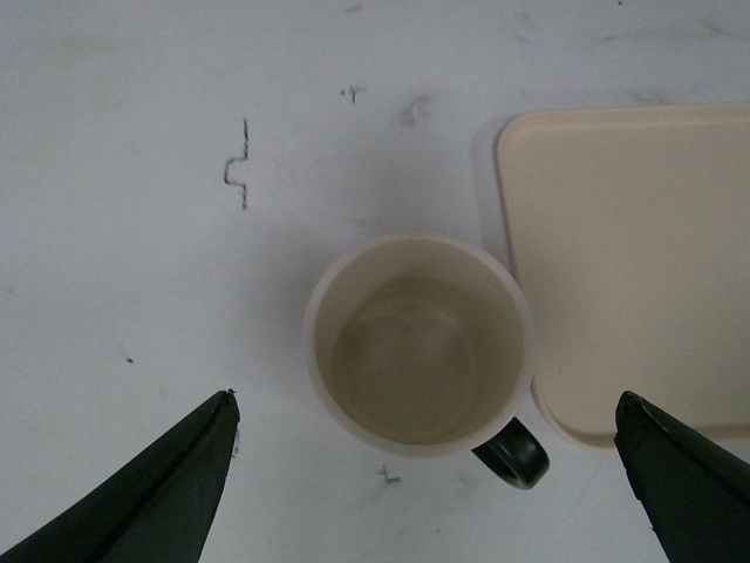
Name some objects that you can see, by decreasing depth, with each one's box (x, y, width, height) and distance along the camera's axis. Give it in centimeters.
1. beige plastic tray: [497, 104, 253, 342]; 30.5 cm
2. white mug: [302, 233, 246, 256]; 27.8 cm

